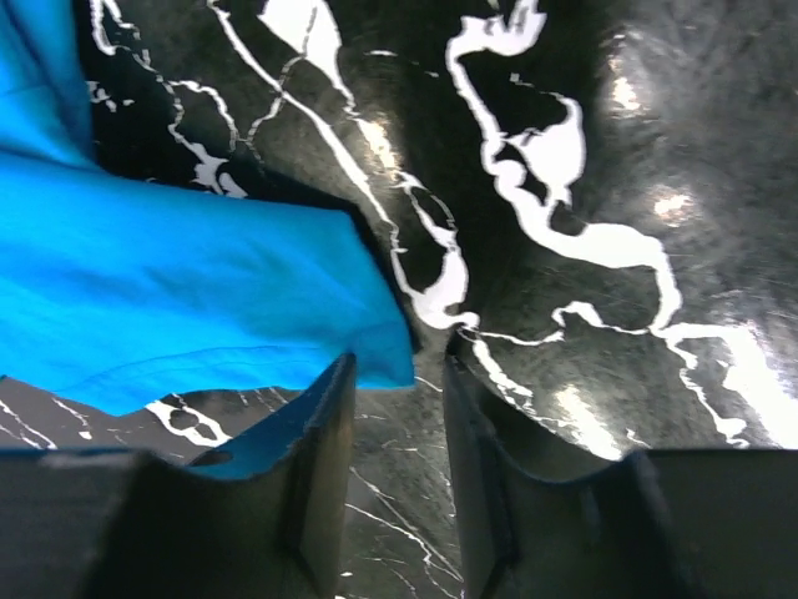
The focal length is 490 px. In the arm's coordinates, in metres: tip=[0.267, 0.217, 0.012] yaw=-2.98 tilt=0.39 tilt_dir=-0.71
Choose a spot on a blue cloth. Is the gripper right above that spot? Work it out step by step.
Blue cloth: at (145, 292)
Spot straight below the gripper: (398, 368)
Offset right in the image ~ -0.068 m
Offset up in the image ~ 0.027 m
Image right, in the arm's axes = (cos(yaw), sin(yaw)) = (cos(-2.98), sin(-2.98)) = (-0.987, -0.161)
Image up, in the arm's axes = (-sin(yaw), cos(yaw)) = (0.161, -0.987)
Move = offset right * image right + offset up * image up = -0.068 * (-0.987, -0.161) + 0.027 * (0.161, -0.987) = (0.071, -0.016) m
Target = tip + move = (0.267, 0.217) + (0.071, -0.016) = (0.338, 0.201) m
Distance to move = sqrt(0.071**2 + (-0.016)**2) = 0.073 m
Lined up (within 0.02 m)? 0.073 >= 0.02, so no
